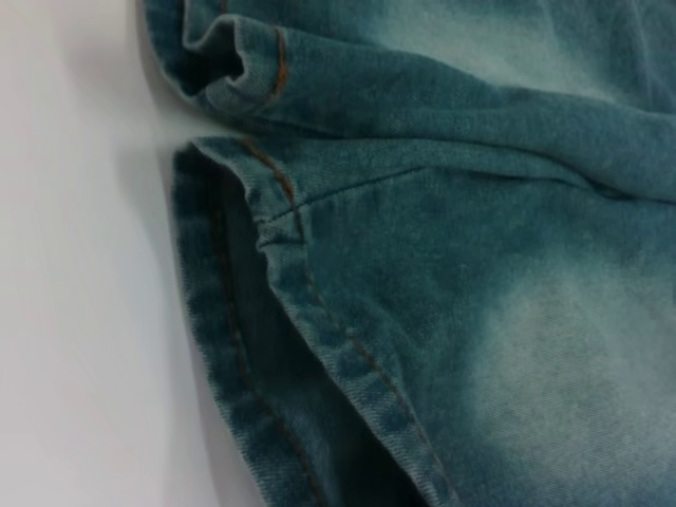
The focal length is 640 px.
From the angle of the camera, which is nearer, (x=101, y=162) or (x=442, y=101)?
(x=101, y=162)

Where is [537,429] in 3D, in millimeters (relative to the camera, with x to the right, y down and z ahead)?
(76, 64, 239)

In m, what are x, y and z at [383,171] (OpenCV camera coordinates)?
(0.019, -0.031, 0.230)

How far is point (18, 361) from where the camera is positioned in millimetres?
163

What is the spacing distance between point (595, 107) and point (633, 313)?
0.307ft

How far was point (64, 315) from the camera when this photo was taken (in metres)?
0.172

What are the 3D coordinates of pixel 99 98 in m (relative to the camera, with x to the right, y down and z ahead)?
(-0.070, -0.048, 0.196)

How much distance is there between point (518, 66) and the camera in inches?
12.24

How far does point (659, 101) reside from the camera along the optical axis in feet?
1.211

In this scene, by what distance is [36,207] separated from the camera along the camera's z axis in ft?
0.578

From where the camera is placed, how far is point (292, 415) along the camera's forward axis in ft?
0.619

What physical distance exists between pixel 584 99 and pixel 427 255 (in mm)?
111

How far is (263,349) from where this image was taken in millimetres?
196

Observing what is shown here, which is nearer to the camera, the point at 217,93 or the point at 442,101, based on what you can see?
the point at 217,93

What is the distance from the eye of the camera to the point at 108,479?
0.166m

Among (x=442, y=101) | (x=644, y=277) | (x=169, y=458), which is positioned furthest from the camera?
(x=644, y=277)

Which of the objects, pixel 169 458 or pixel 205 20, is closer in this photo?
pixel 169 458

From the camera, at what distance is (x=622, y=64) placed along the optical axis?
1.175 ft

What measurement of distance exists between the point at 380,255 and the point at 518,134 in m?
0.079

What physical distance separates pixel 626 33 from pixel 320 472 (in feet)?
1.007

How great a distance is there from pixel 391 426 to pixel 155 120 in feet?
0.393

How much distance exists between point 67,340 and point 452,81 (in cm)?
16.7

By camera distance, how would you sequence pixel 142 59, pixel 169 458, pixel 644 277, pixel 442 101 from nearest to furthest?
pixel 169 458, pixel 142 59, pixel 442 101, pixel 644 277
